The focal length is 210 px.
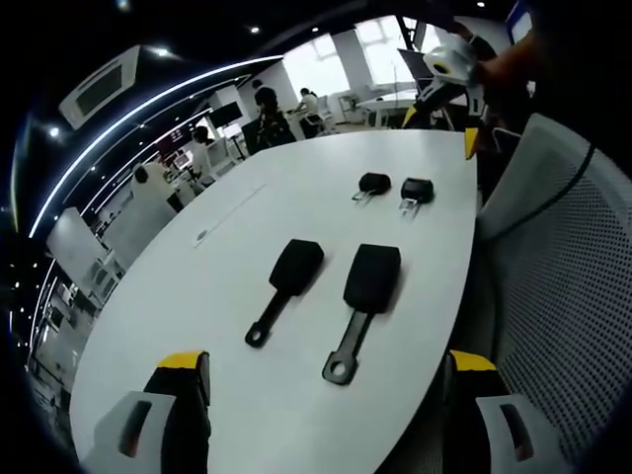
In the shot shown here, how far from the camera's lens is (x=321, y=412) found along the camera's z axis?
151 millimetres

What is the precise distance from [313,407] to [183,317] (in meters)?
0.272

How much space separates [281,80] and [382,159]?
16.589 feet

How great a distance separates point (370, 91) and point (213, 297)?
4.322m

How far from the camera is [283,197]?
18.31 inches

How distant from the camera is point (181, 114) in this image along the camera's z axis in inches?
140.57

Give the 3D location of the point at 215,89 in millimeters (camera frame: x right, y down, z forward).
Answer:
(-2727, -4107, 3565)

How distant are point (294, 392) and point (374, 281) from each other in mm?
138

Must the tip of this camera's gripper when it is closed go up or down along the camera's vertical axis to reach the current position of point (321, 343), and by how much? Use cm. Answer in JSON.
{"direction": "down", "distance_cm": 3.6}

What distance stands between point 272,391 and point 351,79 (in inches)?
181.66

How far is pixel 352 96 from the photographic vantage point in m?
3.272

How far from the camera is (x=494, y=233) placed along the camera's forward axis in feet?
0.687

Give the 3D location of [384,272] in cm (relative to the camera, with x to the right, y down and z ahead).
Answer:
(6.2, 2.0, 20.6)

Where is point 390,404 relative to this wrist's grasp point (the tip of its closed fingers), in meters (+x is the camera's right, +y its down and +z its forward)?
(0.054, 0.073, 0.023)

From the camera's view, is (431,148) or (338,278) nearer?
(338,278)

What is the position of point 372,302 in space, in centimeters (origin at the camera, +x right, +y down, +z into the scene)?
(4.8, 5.0, 19.8)

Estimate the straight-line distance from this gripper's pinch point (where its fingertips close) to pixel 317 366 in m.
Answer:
0.089

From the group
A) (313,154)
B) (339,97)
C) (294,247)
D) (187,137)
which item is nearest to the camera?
(294,247)

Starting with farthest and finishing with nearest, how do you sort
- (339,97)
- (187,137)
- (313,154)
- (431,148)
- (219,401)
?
(187,137)
(339,97)
(313,154)
(431,148)
(219,401)

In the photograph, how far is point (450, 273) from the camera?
20.7cm

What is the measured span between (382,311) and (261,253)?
22.3cm

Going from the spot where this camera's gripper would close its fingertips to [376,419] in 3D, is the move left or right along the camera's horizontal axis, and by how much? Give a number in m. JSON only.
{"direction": "right", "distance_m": 0.042}

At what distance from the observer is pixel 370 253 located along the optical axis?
227mm

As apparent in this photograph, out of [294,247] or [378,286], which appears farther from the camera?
[294,247]

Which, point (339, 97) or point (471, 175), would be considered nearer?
point (471, 175)

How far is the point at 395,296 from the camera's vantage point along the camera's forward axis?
0.699 feet

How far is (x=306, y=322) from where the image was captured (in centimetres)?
22.6
